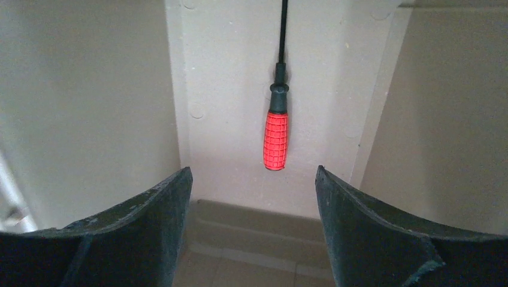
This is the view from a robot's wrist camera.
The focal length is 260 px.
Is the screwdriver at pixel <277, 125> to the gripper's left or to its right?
right
